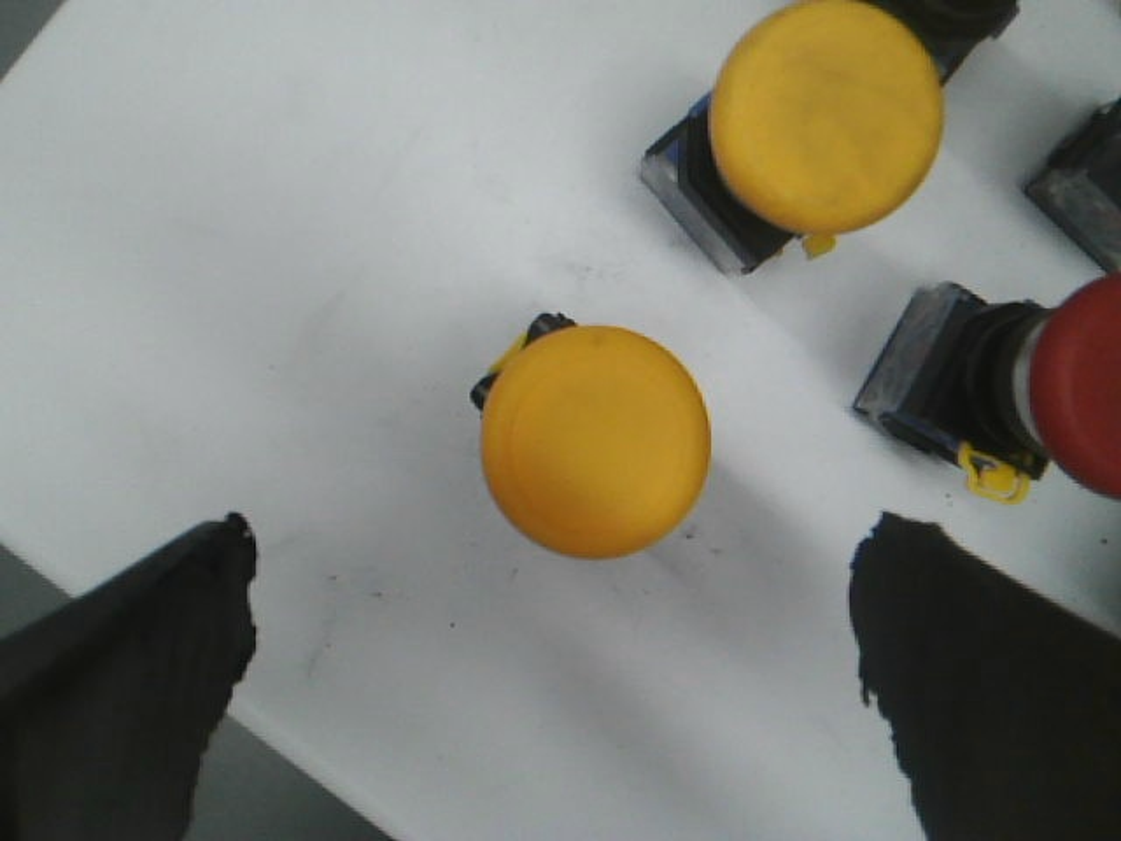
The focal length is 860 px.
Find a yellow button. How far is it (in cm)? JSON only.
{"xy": [592, 416], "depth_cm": 13.9}
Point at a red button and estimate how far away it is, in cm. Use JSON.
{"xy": [1076, 363], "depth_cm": 14.2}
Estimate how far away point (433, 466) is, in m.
0.21
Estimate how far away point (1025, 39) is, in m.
0.21
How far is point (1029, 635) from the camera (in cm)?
7.7
